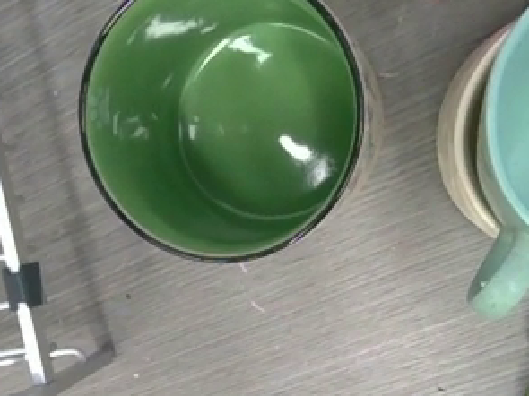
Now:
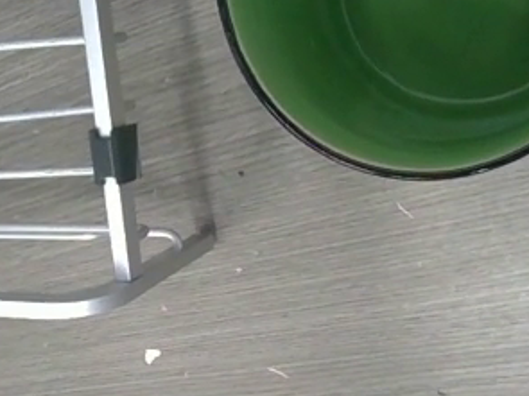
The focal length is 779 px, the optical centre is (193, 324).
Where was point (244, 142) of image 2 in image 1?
[127, 271]
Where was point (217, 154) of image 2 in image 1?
[107, 284]
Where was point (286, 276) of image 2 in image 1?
[175, 375]
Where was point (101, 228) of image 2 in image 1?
[18, 350]
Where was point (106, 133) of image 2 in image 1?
[15, 270]
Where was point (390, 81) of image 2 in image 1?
[227, 210]
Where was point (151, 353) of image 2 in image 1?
out of view
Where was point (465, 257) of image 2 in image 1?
[309, 336]
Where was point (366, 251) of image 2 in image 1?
[235, 344]
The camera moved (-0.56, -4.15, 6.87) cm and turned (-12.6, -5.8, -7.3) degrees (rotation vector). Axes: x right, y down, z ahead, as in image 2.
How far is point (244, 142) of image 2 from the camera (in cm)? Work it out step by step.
In image 1: (127, 271)
Lens distortion: small
Without the rotation = (127, 271) rotated by (12.6, 5.8, 7.3) degrees = (224, 91)
Disparity in y = 91 - 142 = -51 px
Pixels from centre = 91 - 324 = -233 px
Depth = (focal length * move down - pixels from centre * move ahead) / disparity = (779 * (-4.15) - (-233) * 6.87) / (-51) = (-3232.85 - (-1600.71)) / (-51) = -1632.14 / (-51) = 32.0 cm
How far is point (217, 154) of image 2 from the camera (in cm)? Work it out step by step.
In image 1: (107, 284)
Lens distortion: small
Without the rotation = (107, 284) rotated by (12.6, 5.8, 7.3) degrees = (202, 102)
Disparity in y = 102 - 154 = -52 px
Pixels from centre = 102 - 324 = -222 px
Depth = (focal length * move down - pixels from centre * move ahead) / disparity = (779 * (-4.15) - (-222) * 6.87) / (-52) = (-3232.85 - (-1525.14)) / (-52) = -1707.71 / (-52) = 32.8 cm
